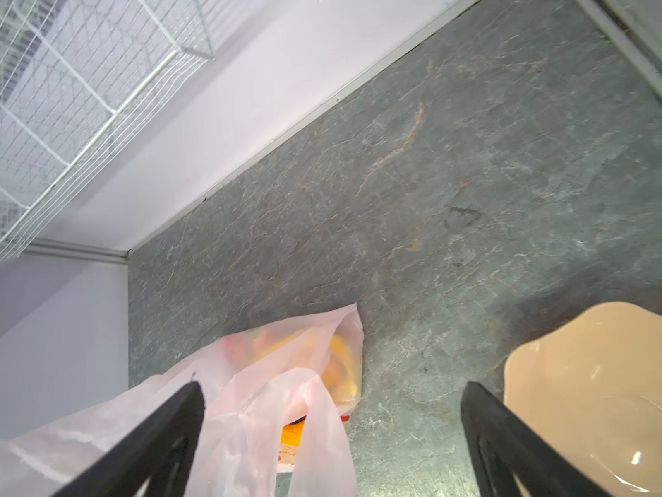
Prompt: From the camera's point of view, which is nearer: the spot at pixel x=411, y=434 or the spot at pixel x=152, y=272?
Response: spot at pixel x=411, y=434

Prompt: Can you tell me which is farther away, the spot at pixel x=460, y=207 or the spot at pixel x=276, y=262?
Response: spot at pixel x=276, y=262

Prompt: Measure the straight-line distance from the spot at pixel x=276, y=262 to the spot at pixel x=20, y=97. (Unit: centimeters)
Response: 45.0

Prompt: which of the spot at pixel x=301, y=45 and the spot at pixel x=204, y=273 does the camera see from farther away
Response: spot at pixel x=204, y=273

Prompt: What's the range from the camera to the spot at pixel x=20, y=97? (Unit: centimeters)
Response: 40.9

